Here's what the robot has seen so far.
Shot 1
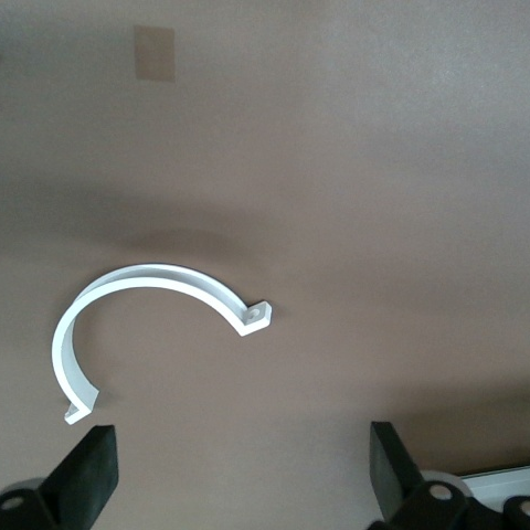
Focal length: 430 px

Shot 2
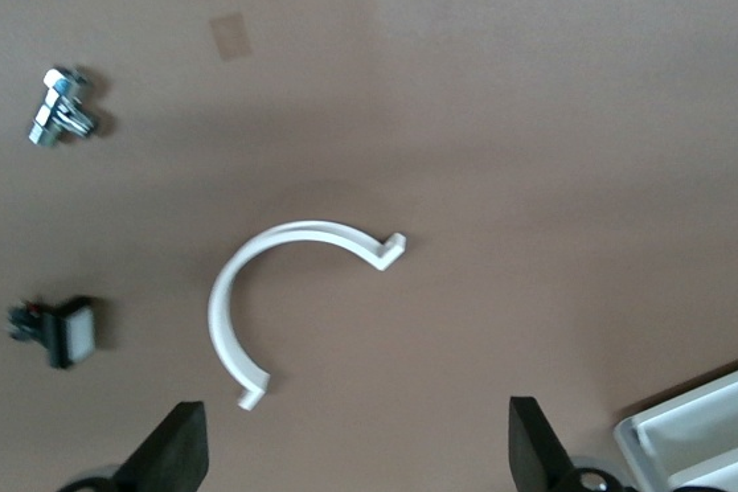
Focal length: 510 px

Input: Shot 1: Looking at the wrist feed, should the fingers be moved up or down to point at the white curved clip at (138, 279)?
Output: In the camera picture, the vertical way to aim at the white curved clip at (138, 279) is up.
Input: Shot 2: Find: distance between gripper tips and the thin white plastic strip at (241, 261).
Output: Straight-line range from the fingertips to the thin white plastic strip at (241, 261): 25.0 cm.
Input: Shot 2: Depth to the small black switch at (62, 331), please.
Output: In camera coordinates, the small black switch at (62, 331) has a depth of 39.4 cm.
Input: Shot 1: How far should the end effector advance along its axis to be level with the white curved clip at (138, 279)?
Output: The white curved clip at (138, 279) lies ahead of the gripper tips, along the gripper axis, by 14.5 cm.
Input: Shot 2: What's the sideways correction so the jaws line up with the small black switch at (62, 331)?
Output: Measured sideways from the fingers, the position of the small black switch at (62, 331) is 24.6 cm to the left.
